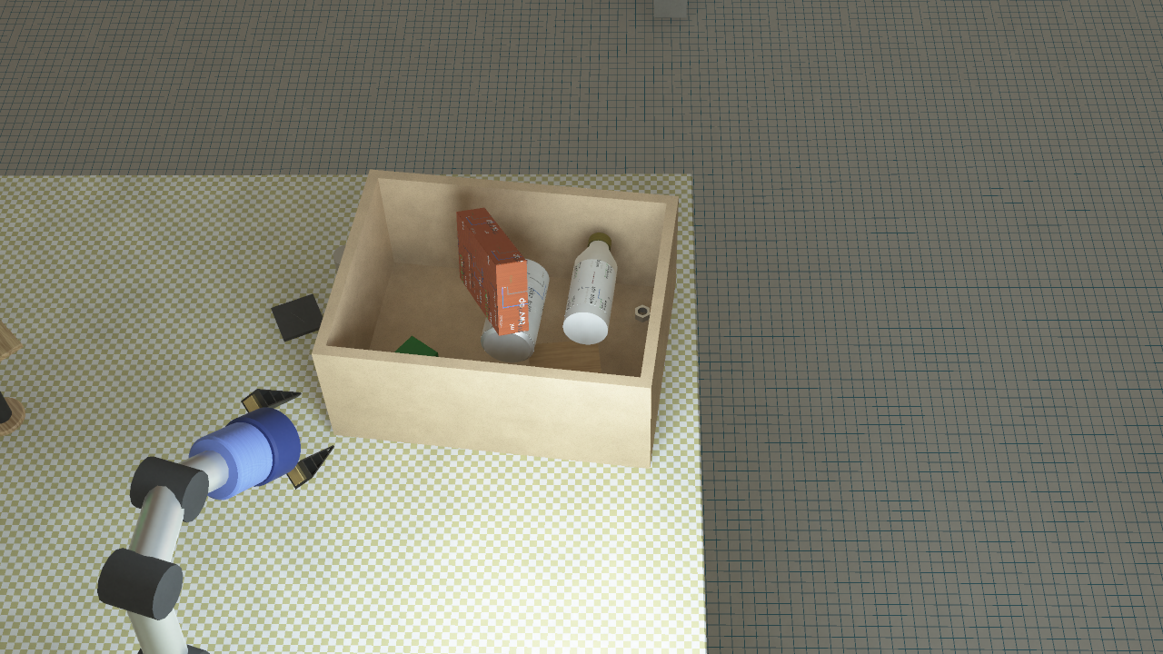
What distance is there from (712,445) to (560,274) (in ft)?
2.224

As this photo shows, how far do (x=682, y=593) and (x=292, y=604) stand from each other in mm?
455

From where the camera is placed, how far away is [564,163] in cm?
304.0

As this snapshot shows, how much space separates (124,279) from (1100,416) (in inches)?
64.44

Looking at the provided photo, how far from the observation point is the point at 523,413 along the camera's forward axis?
1814 millimetres

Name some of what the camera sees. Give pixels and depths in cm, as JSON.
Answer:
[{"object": "bottle", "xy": [591, 292], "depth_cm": 185.9}, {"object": "box", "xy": [492, 271], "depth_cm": 177.0}]

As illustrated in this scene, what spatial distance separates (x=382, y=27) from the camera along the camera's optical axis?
130.20 inches

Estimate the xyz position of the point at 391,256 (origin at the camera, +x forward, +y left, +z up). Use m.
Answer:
(2.062, 0.258, 0.096)

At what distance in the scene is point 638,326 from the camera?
200.3cm

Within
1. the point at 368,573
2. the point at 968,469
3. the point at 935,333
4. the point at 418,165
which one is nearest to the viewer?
the point at 368,573

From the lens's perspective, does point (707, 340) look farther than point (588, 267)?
Yes

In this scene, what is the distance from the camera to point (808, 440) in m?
2.619

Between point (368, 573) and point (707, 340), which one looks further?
point (707, 340)

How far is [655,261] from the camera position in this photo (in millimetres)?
2001

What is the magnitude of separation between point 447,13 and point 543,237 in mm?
1471

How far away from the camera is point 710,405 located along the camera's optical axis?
8.756 feet

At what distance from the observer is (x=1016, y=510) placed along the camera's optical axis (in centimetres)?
252.1

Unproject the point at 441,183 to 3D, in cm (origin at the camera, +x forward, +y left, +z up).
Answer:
(194.3, 17.9, 18.3)
